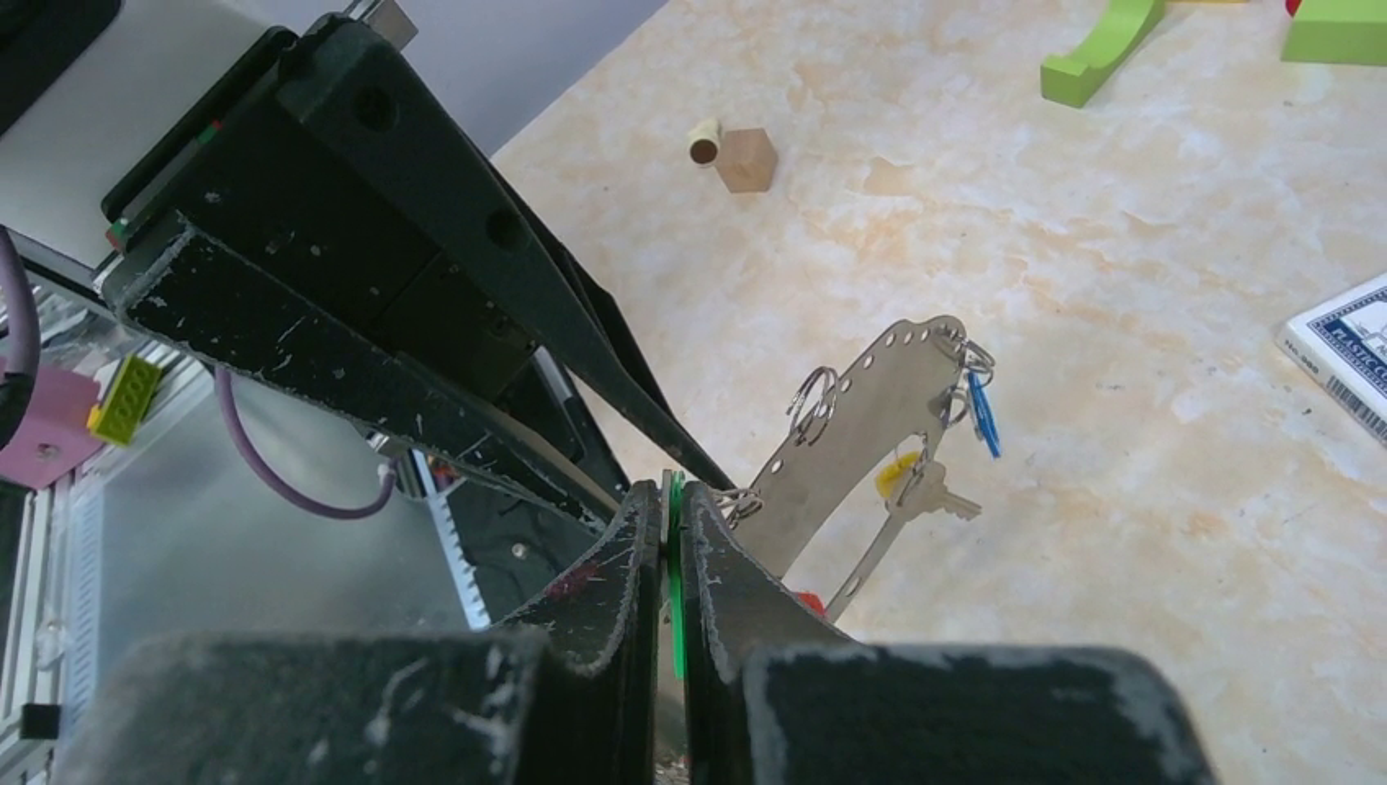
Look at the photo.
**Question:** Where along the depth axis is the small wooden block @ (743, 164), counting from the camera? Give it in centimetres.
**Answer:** I'd say 46.9 centimetres.

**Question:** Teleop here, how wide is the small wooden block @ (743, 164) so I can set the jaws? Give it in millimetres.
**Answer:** 43 millimetres, roughly.

